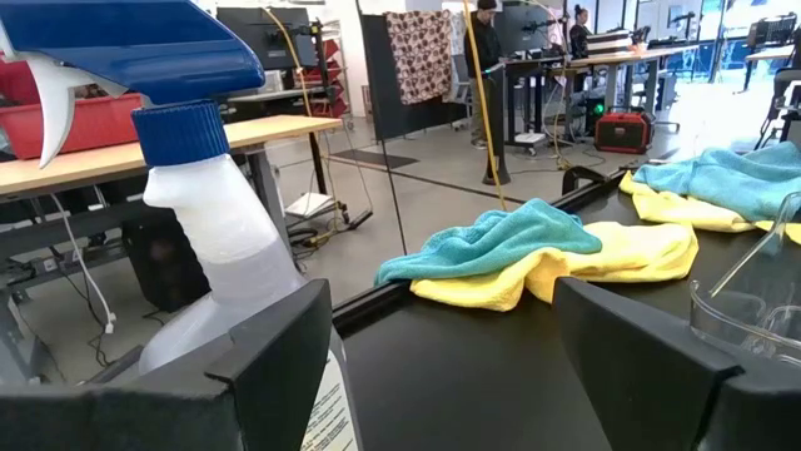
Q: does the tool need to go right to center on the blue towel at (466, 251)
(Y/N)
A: Y.
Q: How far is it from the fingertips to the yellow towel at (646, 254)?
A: 42 cm.
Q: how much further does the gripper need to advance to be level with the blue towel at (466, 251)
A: 32 cm.
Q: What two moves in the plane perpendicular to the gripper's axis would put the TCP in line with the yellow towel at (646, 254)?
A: Right by 25 cm, down by 12 cm.
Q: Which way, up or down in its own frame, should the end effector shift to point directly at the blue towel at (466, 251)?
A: Down.
